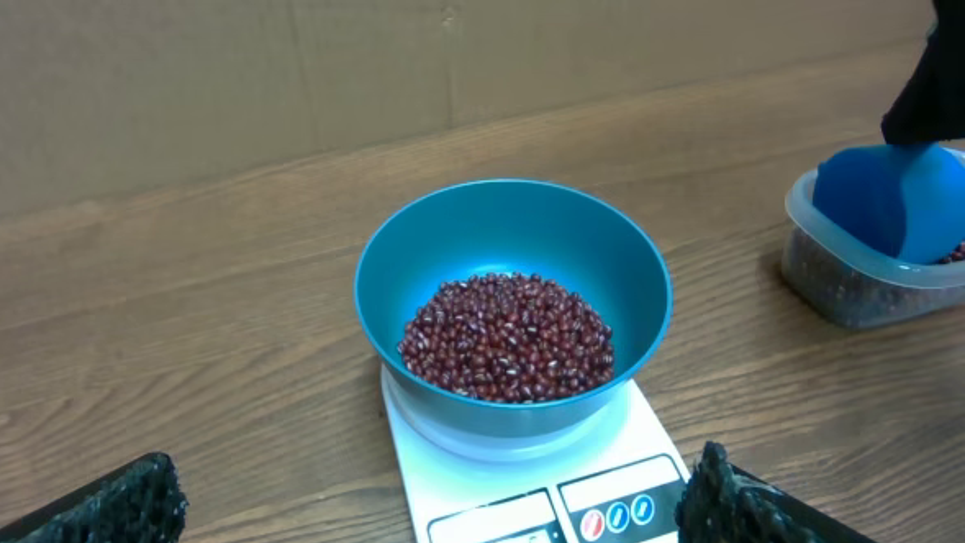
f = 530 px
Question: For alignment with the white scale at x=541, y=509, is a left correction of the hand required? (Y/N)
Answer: N

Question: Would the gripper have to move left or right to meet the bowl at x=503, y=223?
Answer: right

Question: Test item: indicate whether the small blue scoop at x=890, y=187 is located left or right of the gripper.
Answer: right

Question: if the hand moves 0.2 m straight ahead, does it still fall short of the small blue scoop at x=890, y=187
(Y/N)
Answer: Y

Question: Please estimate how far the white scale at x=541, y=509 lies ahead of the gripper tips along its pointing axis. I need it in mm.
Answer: 133

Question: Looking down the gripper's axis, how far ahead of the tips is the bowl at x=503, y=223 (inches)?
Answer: 11

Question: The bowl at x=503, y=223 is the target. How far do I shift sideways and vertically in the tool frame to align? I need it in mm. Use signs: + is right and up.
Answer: [41, -42]

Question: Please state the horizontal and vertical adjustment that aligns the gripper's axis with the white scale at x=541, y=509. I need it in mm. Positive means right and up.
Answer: [53, -153]

